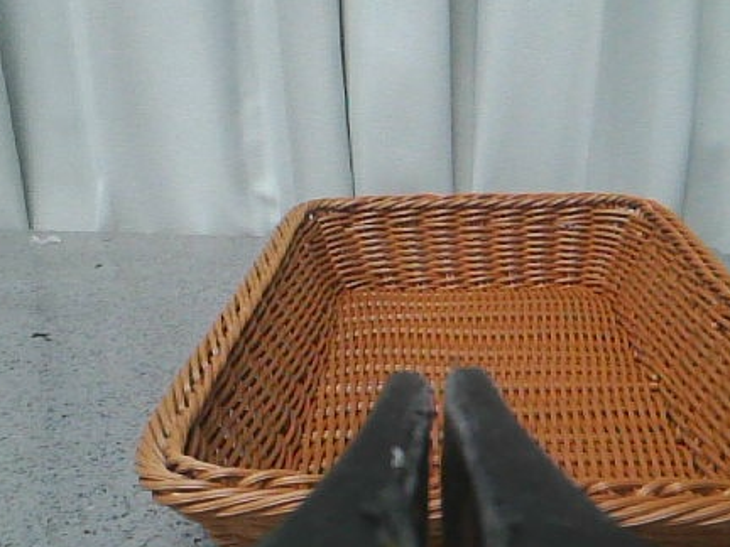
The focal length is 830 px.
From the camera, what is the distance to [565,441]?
36.6 centimetres

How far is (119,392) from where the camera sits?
45.4 centimetres

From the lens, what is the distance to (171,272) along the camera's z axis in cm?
63.0

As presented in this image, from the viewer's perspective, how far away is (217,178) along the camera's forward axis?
69.9 centimetres

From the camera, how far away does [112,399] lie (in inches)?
17.64

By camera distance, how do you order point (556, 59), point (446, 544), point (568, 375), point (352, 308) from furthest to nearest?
point (556, 59), point (352, 308), point (568, 375), point (446, 544)

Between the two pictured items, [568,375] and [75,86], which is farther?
[75,86]

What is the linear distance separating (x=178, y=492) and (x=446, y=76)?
0.451 metres

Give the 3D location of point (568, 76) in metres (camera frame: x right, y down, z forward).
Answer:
(0.155, -0.150, 0.619)

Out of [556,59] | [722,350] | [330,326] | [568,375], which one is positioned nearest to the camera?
[722,350]

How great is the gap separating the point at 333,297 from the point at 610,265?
18.0cm

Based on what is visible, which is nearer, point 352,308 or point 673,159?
point 352,308

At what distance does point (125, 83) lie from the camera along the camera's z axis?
680 millimetres

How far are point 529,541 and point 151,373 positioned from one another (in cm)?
42.6

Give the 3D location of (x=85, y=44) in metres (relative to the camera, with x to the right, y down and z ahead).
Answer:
(-0.218, -0.180, 0.671)

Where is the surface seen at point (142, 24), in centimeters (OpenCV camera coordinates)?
(-17.2, -19.4, 65.9)

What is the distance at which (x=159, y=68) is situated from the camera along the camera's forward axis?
671mm

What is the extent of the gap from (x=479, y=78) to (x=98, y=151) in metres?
0.318

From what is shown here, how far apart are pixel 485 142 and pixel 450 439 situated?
57.5 cm

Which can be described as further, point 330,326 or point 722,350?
point 330,326

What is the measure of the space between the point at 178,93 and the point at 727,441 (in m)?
0.501

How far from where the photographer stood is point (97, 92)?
68.6 centimetres

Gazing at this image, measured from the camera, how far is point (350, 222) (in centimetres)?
55.1
